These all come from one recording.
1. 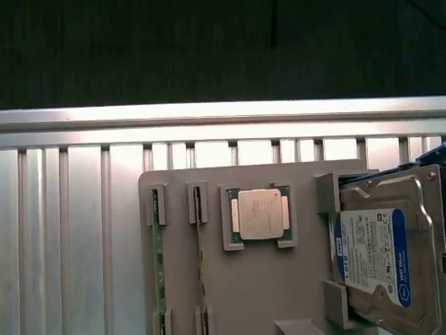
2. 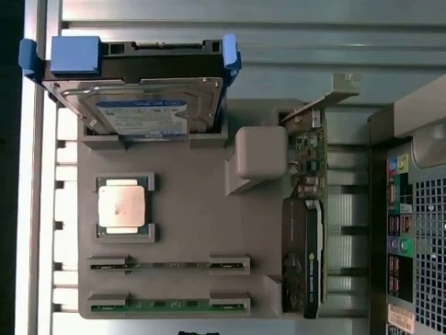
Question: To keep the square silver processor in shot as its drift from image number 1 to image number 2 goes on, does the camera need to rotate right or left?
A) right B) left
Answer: B

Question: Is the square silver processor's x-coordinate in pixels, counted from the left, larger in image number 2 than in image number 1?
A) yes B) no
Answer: B

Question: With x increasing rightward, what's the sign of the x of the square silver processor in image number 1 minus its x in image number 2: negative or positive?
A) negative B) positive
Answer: B

